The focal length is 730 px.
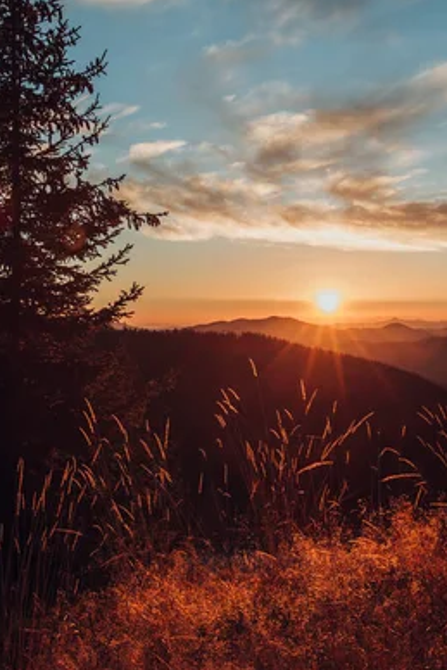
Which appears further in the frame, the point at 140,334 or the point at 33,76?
the point at 140,334

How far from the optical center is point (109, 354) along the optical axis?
11.4m

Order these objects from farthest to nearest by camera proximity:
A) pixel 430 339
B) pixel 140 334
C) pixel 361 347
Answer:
pixel 430 339 → pixel 361 347 → pixel 140 334

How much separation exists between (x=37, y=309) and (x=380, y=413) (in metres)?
16.6

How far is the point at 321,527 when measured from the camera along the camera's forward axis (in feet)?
26.0

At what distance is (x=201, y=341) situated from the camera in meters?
33.9

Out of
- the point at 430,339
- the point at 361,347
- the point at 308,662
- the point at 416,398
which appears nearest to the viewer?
the point at 308,662

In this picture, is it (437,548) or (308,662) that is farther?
(437,548)

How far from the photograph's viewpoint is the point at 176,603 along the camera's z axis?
485cm

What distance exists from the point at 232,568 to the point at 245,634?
1.78 metres

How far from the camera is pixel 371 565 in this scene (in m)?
4.76

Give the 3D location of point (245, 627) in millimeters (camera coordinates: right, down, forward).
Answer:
(128, 1688, 4442)

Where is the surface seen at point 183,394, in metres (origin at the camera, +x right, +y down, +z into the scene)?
(-1.47, 2.16, 27.28)

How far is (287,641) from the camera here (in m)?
4.05

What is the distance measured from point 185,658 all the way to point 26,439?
22.8 feet

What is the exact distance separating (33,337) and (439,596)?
315 inches

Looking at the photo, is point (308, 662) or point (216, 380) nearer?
point (308, 662)

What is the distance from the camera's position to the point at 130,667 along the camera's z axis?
4371 millimetres

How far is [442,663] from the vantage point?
3.81m

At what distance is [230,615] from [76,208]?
26.7 feet

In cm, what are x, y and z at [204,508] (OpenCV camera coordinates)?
(-43, 387, 1694)

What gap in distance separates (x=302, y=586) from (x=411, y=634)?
0.75 metres

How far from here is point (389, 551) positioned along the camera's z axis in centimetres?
513
